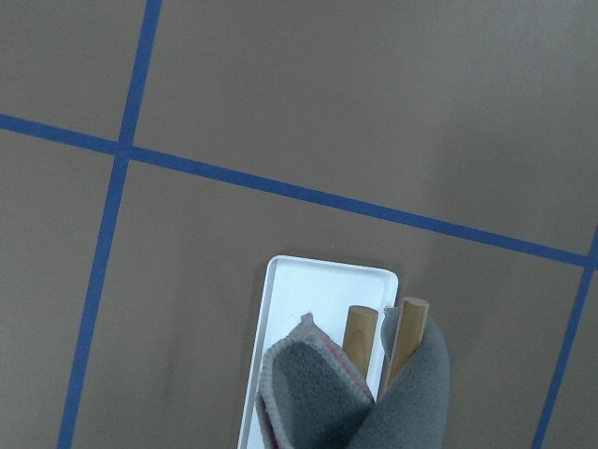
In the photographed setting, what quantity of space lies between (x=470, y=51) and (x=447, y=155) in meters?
0.08

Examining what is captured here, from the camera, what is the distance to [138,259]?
323 millimetres

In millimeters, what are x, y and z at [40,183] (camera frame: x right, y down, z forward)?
(-183, -31, 306)

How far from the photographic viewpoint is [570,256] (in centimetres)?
37.8

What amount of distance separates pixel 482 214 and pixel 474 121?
0.08m

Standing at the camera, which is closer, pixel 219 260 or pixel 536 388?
pixel 219 260

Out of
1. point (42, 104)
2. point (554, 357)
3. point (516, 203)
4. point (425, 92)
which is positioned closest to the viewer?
point (42, 104)

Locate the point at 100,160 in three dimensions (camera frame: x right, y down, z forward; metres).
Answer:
(-0.142, -0.048, 0.311)

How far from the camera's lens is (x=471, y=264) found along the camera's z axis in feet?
1.20

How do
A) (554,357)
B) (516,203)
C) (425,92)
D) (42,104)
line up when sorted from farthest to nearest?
(554,357) → (516,203) → (425,92) → (42,104)

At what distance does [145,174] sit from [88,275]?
3.35 inches

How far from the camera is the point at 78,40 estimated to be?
0.30m

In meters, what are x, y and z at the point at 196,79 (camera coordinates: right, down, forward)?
(-0.074, -0.106, 0.314)

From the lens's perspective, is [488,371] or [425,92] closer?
[425,92]

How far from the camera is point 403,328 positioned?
0.25 meters

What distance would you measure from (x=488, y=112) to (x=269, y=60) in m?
0.18

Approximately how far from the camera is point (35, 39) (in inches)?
11.62

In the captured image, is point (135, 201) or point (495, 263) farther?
point (495, 263)

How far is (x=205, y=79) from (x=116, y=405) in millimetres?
255

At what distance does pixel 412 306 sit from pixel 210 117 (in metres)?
0.19

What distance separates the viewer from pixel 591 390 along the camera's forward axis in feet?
1.31

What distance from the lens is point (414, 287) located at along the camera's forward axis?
35.9cm

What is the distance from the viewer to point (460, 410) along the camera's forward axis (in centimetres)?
37.9
